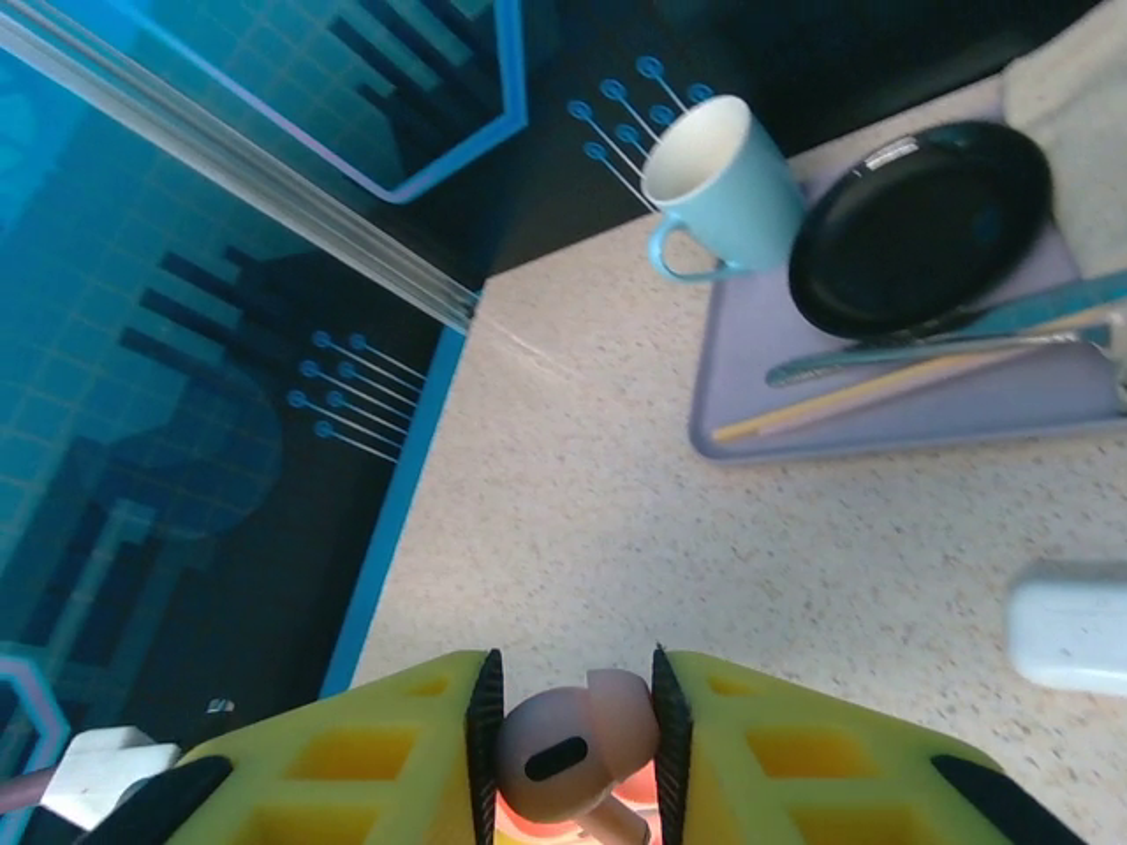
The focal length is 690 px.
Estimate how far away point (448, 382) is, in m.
0.820
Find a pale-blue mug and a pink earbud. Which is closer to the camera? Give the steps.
Pale-blue mug: pixel (717, 176), depth: about 42.1 cm
Pink earbud: pixel (573, 740), depth: about 8.5 cm
Comparison: 8.5 < 42.1
Closer to the camera: pink earbud
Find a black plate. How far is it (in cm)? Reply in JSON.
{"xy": [928, 220], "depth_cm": 41.1}
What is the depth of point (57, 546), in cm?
58.6
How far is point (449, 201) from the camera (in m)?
0.714
